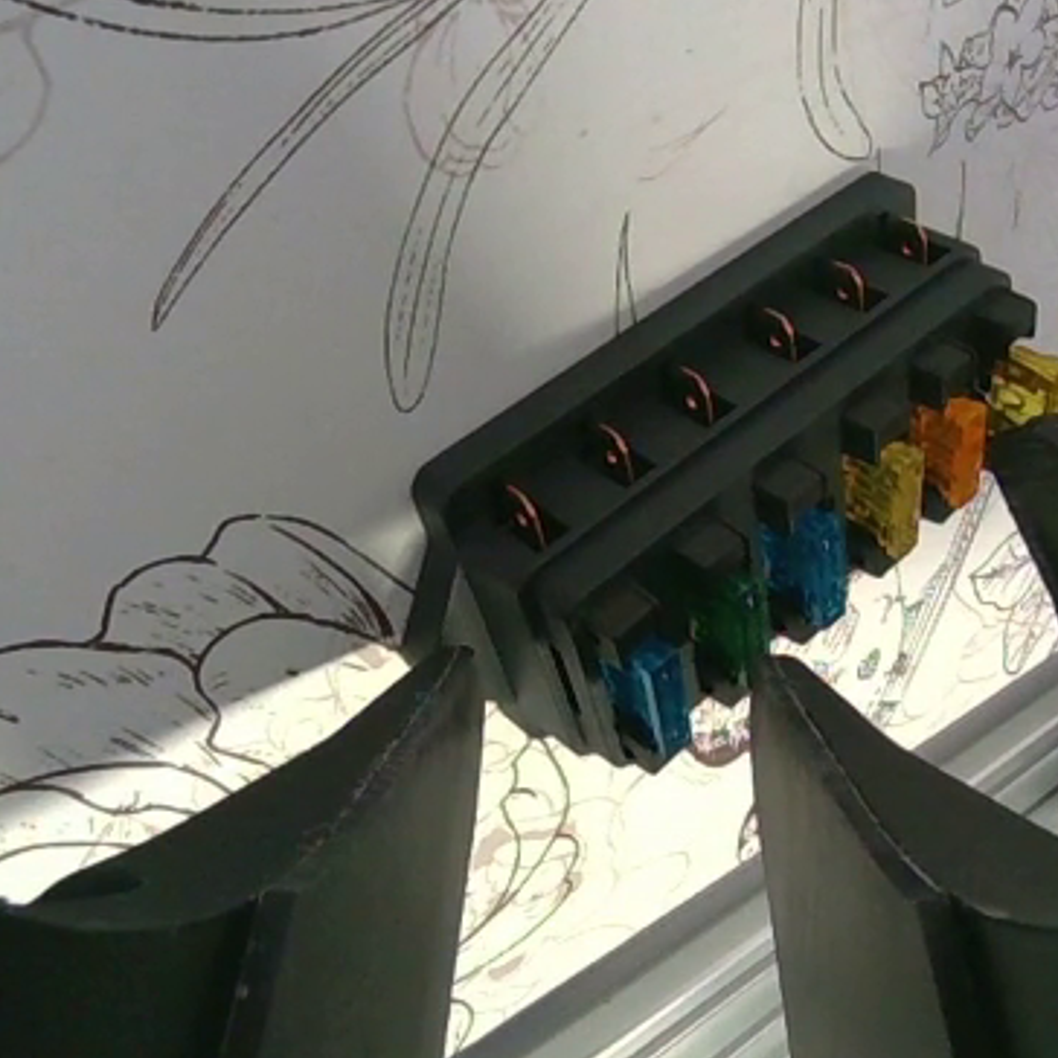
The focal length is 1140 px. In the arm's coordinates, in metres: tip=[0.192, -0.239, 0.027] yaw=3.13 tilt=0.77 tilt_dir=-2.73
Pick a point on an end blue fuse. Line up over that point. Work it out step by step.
End blue fuse: at (646, 690)
Spot straight below the gripper: (578, 672)
Gap right in the image ≈ 0.002 m
Gap up in the image ≈ 0.002 m
Image right, in the arm's axes = (cos(yaw), sin(yaw)) = (cos(3.13), sin(3.13)) = (-1.000, 0.012)
Image up, in the arm's axes = (-sin(yaw), cos(yaw)) = (-0.012, -1.000)
Move = gap right × image right + gap up × image up = 0.002 × (-1.000, 0.012) + 0.002 × (-0.012, -1.000) = (-0.002, -0.002) m
Goal = tip + move = (0.192, -0.239) + (-0.002, -0.002) = (0.190, -0.241) m
Length of the move = √((-0.002)² + (-0.002)²) = 0.003 m
Lined up before the move (within 0.02 m)? 0.003 < 0.02, so yes
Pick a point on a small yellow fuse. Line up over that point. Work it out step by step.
Small yellow fuse: at (879, 489)
Spot straight below the gripper: (578, 672)
Gap right in the image ≈ 0.051 m
Gap up in the image ≈ 0.011 m
Image right, in the arm's axes = (cos(yaw), sin(yaw)) = (cos(3.13), sin(3.13)) = (-1.000, 0.012)
Image up, in the arm's axes = (-sin(yaw), cos(yaw)) = (-0.012, -1.000)
Move = gap right × image right + gap up × image up = 0.051 × (-1.000, 0.012) + 0.011 × (-0.012, -1.000) = (-0.051, -0.010) m
Goal = tip + move = (0.192, -0.239) + (-0.051, -0.010) = (0.141, -0.249) m
Length of the move = √((-0.051)² + (-0.010)²) = 0.052 m
Lined up before the move (within 0.02 m)? 0.052 ≥ 0.02, so no
